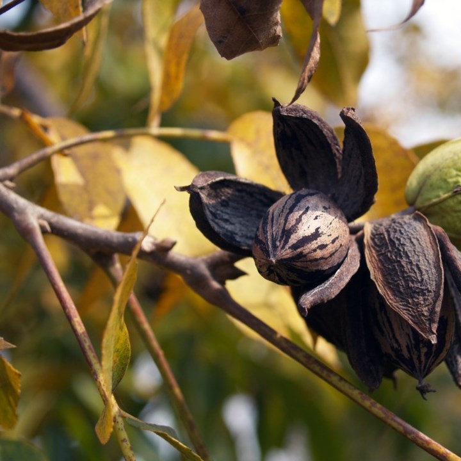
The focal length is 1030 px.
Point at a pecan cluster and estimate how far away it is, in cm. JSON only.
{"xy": [357, 267], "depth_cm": 25.9}
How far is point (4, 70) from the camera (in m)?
0.35
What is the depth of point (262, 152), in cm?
34.8
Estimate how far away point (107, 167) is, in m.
0.35
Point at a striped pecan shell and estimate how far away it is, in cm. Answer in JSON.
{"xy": [301, 239], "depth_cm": 25.0}
